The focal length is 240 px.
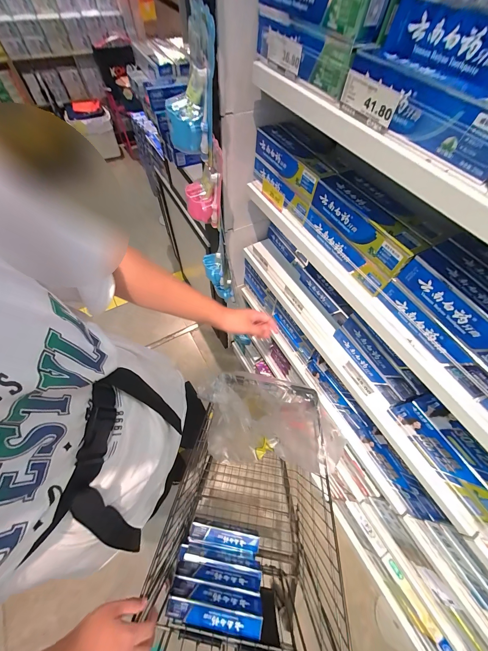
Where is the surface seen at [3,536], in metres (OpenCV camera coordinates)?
(-0.194, 0.170, 0.194)

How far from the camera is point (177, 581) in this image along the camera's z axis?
1.893 ft

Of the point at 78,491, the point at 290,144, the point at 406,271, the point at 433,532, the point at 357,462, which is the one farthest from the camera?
the point at 357,462

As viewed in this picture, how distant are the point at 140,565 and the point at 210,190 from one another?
1556 millimetres

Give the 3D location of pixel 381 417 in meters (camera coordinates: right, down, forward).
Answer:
(0.333, 0.223, 0.583)

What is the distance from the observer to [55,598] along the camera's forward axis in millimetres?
982

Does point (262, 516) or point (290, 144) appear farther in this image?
point (262, 516)

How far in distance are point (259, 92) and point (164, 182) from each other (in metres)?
0.749

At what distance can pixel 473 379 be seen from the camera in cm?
36.2

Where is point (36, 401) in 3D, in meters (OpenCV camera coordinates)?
(-0.190, 0.069, 0.220)

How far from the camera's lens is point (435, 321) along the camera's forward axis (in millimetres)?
384

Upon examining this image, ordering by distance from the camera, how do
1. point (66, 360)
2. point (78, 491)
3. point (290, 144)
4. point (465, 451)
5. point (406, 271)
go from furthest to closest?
1. point (290, 144)
2. point (465, 451)
3. point (406, 271)
4. point (78, 491)
5. point (66, 360)

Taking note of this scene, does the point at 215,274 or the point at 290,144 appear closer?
the point at 290,144

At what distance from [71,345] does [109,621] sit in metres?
0.494

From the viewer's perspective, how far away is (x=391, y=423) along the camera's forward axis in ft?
1.870

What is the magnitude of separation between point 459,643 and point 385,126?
1.340 meters

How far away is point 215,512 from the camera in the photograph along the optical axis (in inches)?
32.39

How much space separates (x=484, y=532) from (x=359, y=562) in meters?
0.838

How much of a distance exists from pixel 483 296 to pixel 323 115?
1.156 feet

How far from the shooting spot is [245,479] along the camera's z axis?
84.2 cm

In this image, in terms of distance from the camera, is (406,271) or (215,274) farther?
(215,274)

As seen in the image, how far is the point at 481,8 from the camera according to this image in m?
0.263

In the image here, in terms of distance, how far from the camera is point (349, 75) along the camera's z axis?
324 mm
